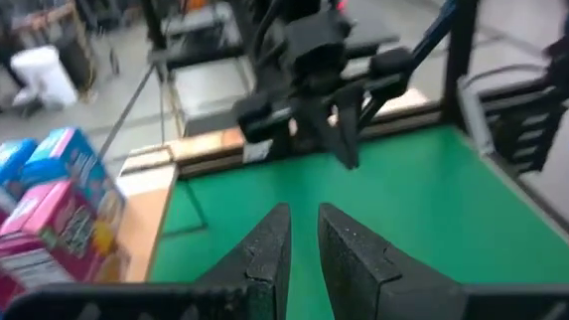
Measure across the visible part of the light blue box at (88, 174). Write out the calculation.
Actual size ≈ 10.6 cm
Opposite edges: (36, 150), (117, 188)
Apparent size = √((117 - 36)² + (188 - 150)²) = 89 px
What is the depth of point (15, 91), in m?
3.702
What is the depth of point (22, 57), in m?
3.254
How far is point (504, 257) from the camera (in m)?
0.420
